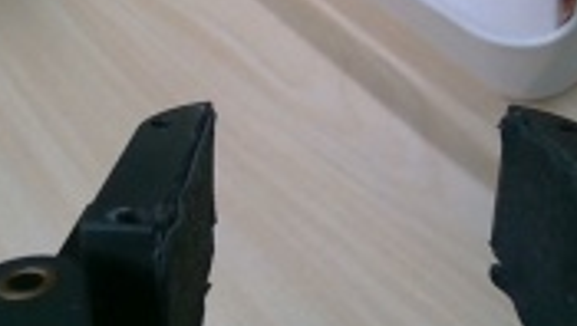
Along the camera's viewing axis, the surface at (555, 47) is 199 mm out.
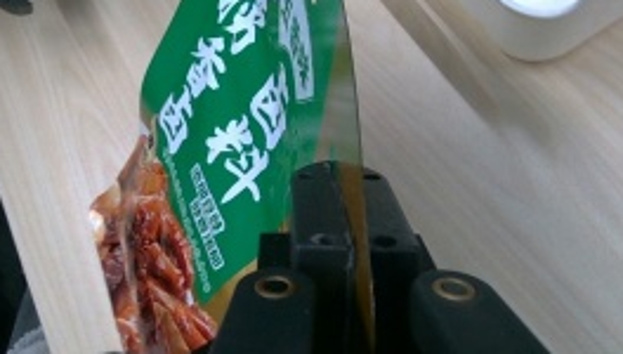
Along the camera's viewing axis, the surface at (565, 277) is 217 mm out.
